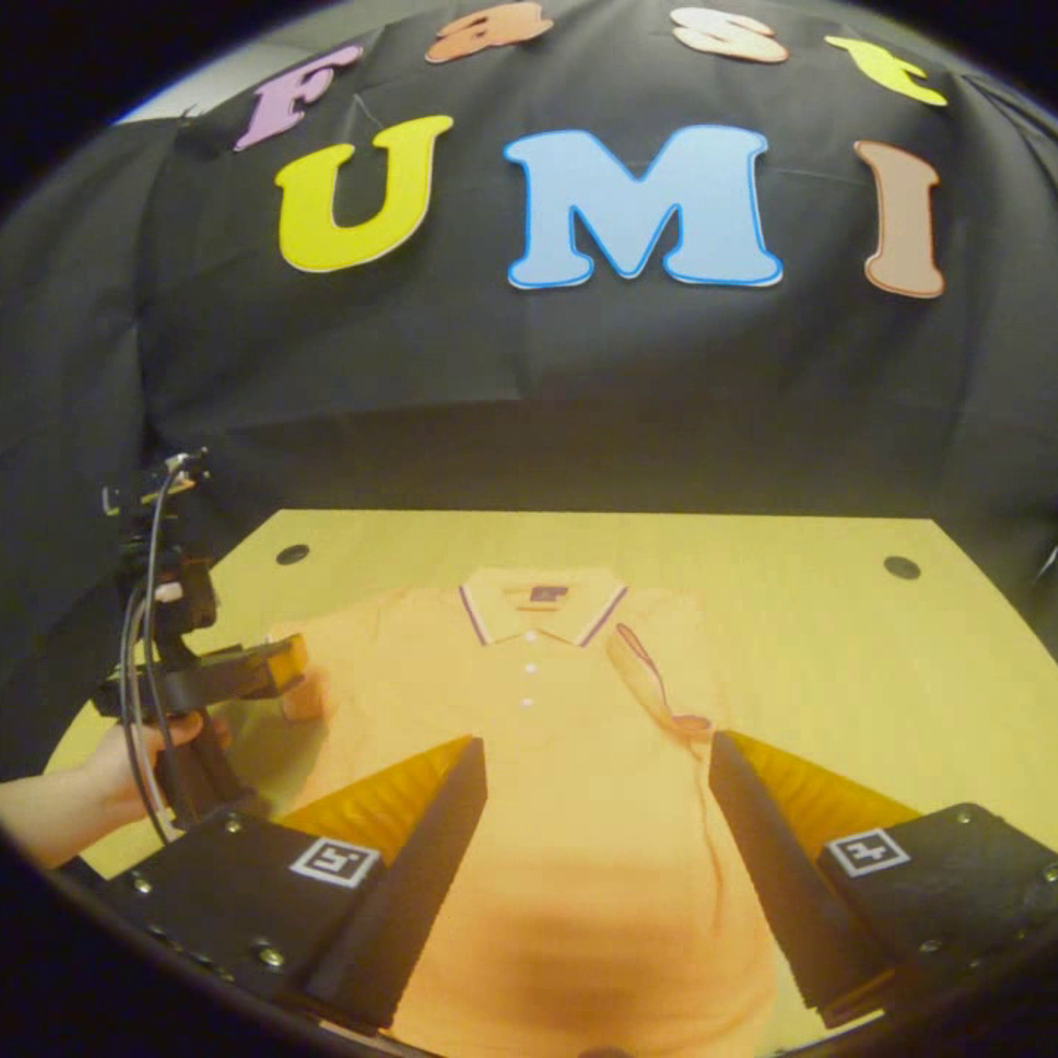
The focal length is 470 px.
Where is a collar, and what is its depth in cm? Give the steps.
Pixel: (585, 589)
Edge pixels: (465, 607), (614, 607)
Apparent size = 614 - 465 = 149 px
Physical size: about 15.5 cm
Distance from the camera = focal length * physical size / apparent size = 470 * 15.5 / 149 = 48.9 cm
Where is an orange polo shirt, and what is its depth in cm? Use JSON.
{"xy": [592, 791], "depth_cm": 28.7}
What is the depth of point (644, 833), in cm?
25.4
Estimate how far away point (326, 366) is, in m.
0.579
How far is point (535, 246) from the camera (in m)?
0.493
